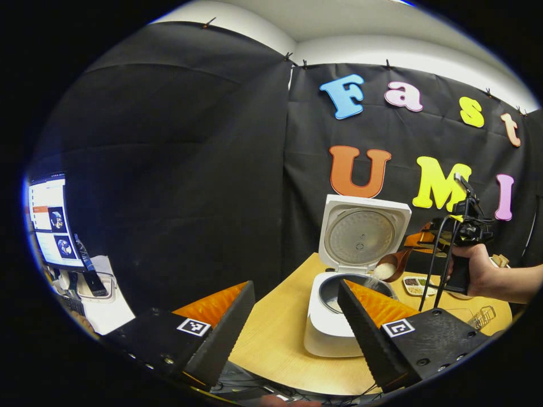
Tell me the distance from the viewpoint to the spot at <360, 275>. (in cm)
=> 45.8cm
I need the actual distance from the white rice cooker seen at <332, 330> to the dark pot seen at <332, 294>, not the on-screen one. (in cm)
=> 23.1cm
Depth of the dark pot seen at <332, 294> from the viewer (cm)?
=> 45.2cm
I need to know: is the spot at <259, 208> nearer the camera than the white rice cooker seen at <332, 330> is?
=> No
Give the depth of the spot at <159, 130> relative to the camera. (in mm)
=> 539mm
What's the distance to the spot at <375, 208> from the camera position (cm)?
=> 39.6cm
